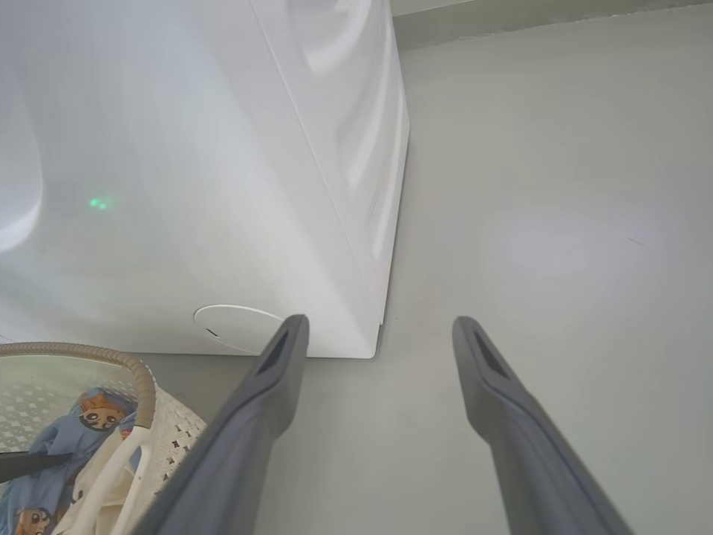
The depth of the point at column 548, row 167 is 52 centimeters.
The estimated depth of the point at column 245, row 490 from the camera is 6 centimeters.
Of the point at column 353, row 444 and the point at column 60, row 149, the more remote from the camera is the point at column 353, row 444.
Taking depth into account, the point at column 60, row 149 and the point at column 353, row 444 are 32 centimeters apart.
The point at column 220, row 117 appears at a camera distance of 18 centimeters.
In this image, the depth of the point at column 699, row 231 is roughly 39 centimeters.
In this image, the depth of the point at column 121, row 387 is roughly 34 centimeters.
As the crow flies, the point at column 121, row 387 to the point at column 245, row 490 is 36 centimeters.
